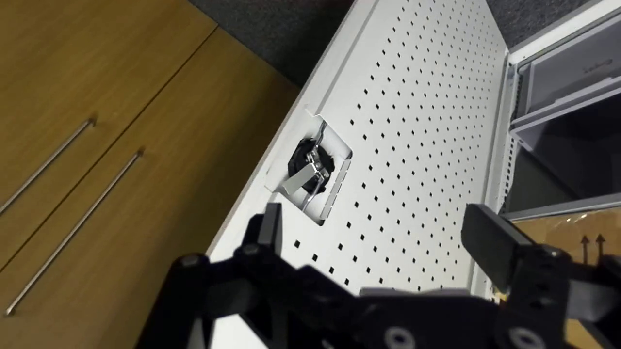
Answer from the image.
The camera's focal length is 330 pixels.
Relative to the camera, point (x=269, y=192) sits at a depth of 440 millimeters.
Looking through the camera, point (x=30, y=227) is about 1130 millimeters away.
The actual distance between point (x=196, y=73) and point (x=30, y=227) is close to 920 millimeters.
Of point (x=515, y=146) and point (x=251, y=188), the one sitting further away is point (x=515, y=146).
